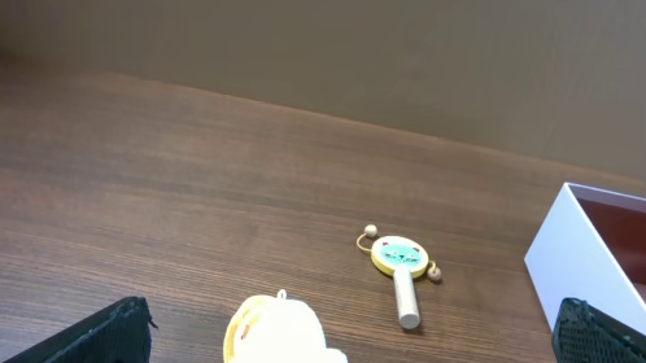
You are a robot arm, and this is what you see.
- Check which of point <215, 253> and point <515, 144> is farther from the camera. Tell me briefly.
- Point <515, 144>, by depth.
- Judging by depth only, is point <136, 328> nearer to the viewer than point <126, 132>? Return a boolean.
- True
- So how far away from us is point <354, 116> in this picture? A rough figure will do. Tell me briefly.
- 0.62m from the camera.
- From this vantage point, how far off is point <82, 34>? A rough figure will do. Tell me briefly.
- Roughly 0.61m.
